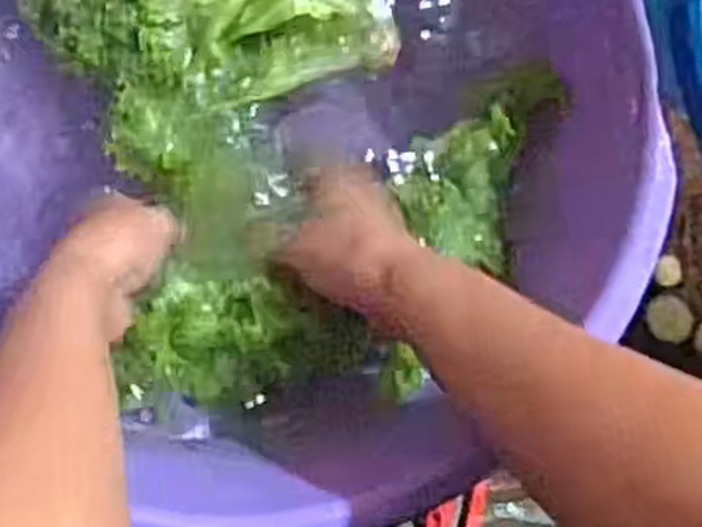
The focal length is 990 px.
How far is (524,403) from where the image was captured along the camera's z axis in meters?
0.43

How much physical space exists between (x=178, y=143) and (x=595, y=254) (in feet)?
0.73

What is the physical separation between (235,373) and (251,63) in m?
0.17

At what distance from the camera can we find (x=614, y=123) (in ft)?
1.73

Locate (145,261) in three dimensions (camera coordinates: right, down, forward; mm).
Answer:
(-107, -1, 507)

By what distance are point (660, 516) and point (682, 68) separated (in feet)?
0.85

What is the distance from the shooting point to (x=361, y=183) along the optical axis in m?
0.55

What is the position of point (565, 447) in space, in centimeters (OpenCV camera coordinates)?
(8.1, 7.0, 40.7)

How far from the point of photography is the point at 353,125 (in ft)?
1.97

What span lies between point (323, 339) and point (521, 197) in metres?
0.14

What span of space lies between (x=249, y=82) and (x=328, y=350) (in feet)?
0.51

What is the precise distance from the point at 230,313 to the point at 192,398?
0.06m

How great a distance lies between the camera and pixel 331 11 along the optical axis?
527mm

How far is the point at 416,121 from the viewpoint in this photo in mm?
603

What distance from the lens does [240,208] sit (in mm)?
540

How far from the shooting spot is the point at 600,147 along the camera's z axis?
1.748 ft

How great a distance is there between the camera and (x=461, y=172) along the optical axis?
58.0 cm

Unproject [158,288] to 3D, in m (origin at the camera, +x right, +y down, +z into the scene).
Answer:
(-0.104, 0.013, 0.528)
